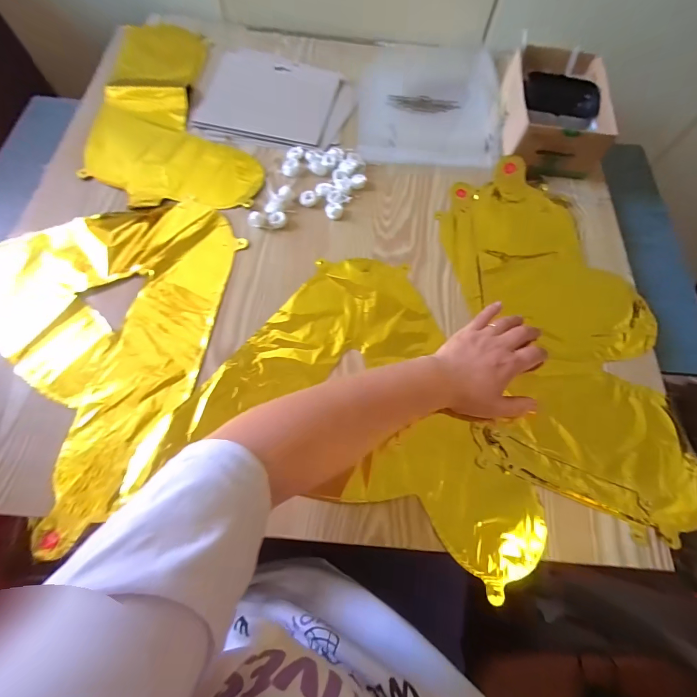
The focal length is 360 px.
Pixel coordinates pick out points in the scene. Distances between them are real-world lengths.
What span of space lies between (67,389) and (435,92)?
2.457ft

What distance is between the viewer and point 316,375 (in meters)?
0.399

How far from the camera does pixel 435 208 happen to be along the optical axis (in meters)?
0.502

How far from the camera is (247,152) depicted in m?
0.541

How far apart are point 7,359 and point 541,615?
1.281 metres

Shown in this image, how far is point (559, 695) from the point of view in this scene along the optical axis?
21.91 inches

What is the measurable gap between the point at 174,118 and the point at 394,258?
1.365 ft

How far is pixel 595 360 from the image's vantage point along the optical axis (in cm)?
41.9

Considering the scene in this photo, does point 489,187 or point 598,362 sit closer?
point 598,362

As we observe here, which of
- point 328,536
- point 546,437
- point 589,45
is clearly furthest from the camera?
point 589,45

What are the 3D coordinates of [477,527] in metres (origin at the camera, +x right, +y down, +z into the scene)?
(0.124, 0.171, 0.342)

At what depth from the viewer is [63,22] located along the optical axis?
34.25 inches

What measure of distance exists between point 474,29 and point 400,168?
12.56 inches

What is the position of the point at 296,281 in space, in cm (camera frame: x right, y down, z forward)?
(-6.5, -8.3, 44.6)

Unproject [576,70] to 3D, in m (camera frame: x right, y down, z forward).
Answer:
(0.353, -0.430, 0.552)

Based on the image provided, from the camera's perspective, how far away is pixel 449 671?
1.009 ft

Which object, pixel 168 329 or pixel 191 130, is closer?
pixel 168 329

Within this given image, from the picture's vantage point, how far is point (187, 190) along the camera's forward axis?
1.631 ft

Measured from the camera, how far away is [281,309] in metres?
0.430

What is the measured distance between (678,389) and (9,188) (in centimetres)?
115.3

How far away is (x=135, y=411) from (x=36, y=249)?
0.877 feet

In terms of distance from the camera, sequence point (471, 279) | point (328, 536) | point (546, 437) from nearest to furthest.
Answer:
point (328, 536)
point (546, 437)
point (471, 279)

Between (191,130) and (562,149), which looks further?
(191,130)
